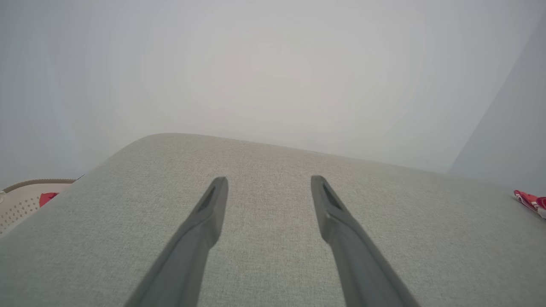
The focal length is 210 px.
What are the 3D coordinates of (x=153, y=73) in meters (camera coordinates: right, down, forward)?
(-0.355, -0.221, 0.626)

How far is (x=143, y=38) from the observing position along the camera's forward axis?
58.0 cm

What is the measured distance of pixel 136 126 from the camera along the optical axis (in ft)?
2.334

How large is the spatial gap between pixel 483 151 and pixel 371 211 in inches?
26.99

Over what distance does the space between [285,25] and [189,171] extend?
447 mm

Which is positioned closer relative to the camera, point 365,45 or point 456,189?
point 456,189

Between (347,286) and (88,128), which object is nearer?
(347,286)

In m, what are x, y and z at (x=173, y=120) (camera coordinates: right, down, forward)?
(-0.324, -0.087, 0.694)

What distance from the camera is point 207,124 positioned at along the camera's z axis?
69.5cm

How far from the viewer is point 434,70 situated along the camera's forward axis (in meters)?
0.583

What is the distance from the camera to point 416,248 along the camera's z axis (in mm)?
266

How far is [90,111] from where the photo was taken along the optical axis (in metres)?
0.695

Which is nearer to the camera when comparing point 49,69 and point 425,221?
point 425,221

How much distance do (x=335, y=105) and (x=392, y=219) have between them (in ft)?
1.371

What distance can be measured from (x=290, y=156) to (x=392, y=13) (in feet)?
1.490

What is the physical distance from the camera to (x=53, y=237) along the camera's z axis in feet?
0.718

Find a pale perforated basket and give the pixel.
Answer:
[21,205]

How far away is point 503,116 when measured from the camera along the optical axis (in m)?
0.625
